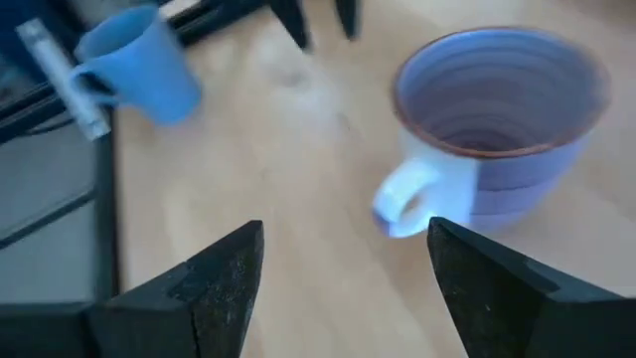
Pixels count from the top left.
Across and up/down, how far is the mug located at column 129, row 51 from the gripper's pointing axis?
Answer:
You'd move 7.3 inches left and 2.5 inches up.
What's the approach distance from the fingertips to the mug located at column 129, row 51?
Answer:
That'd be 8.8 inches.
